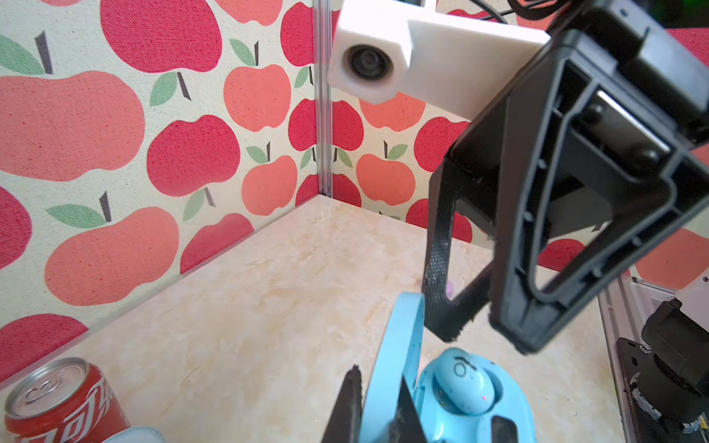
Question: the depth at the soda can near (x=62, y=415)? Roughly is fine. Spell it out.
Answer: Two hundred eighty millimetres.

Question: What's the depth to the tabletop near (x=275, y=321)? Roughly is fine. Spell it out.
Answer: Five hundred six millimetres.

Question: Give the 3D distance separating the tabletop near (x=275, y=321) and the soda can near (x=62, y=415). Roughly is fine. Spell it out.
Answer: Two hundred fifty-seven millimetres.

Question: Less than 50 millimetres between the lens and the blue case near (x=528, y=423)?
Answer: No.

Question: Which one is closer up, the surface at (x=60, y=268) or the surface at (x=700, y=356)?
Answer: The surface at (x=700, y=356).

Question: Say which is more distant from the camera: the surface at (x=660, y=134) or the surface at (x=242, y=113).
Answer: The surface at (x=242, y=113).

